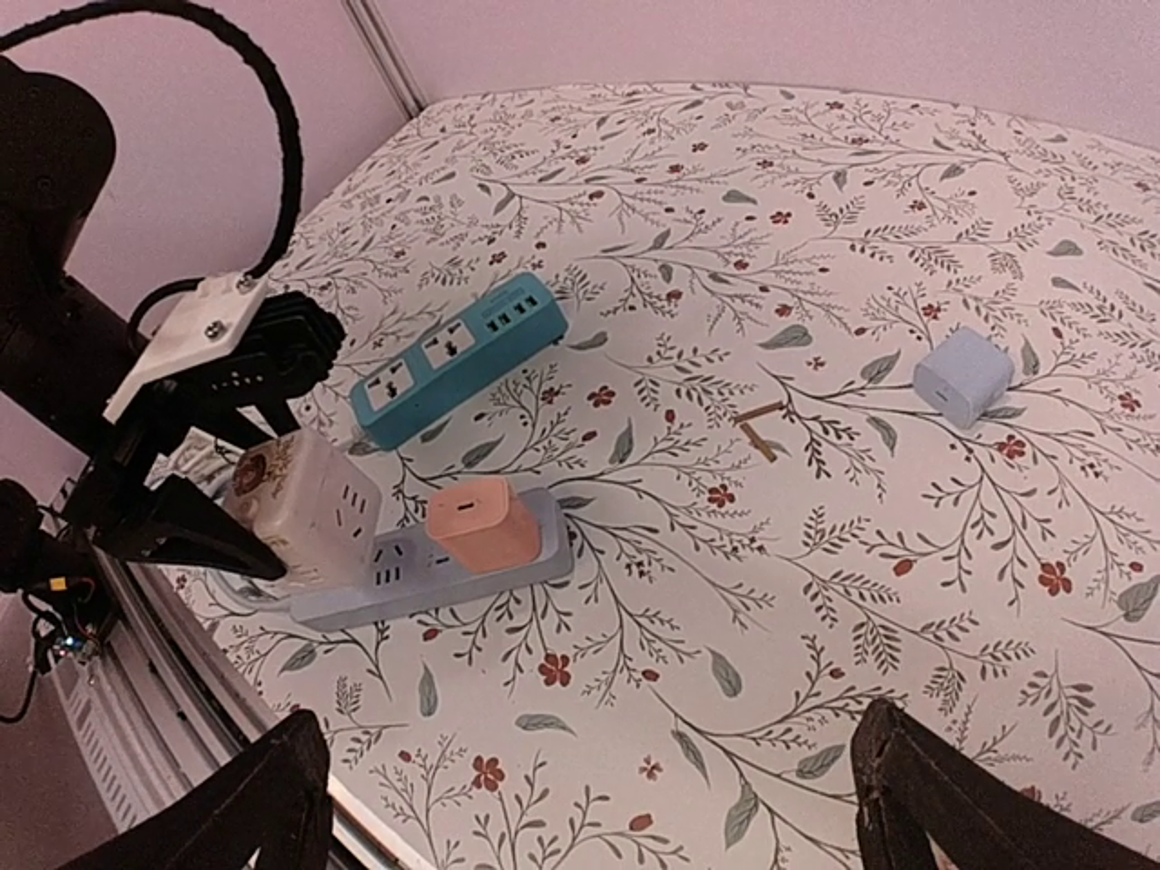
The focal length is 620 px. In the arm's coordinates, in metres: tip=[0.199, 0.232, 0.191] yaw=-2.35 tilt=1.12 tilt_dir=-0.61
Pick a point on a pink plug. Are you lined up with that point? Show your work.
Pink plug: at (477, 517)
Where the gripper would land if it went straight down: (724, 796)
Gap right in the image ≈ -0.088 m
Gap up in the image ≈ 0.122 m
Image right, in the arm's axes = (cos(yaw), sin(yaw)) = (cos(-2.35), sin(-2.35)) = (-0.703, -0.711)
Image up, in the arm's axes = (-sin(yaw), cos(yaw)) = (0.711, -0.703)
Move = gap right · image right + gap up · image up = -0.088 · (-0.703, -0.711) + 0.122 · (0.711, -0.703) = (0.149, -0.023) m
Target = tip + move = (0.199, 0.232) + (0.149, -0.023) = (0.348, 0.209) m
Length of the move = √(0.149² + (-0.023)²) = 0.151 m
Lined up (within 0.02 m)? 0.151 ≥ 0.02, so no
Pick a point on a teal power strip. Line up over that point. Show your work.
Teal power strip: at (497, 334)
Where the gripper would land if it went straight down: (724, 796)
Gap right in the image ≈ -0.109 m
Gap up in the image ≈ 0.284 m
Image right, in the arm's axes = (cos(yaw), sin(yaw)) = (cos(-2.35), sin(-2.35)) = (-0.703, -0.711)
Image up, in the arm's axes = (-sin(yaw), cos(yaw)) = (0.711, -0.703)
Move = gap right · image right + gap up · image up = -0.109 · (-0.703, -0.711) + 0.284 · (0.711, -0.703) = (0.279, -0.122) m
Target = tip + move = (0.199, 0.232) + (0.279, -0.122) = (0.478, 0.110) m
Length of the move = √(0.279² + (-0.122)²) = 0.305 m
Lined up before moving (within 0.02 m)? 0.305 ≥ 0.02, so no
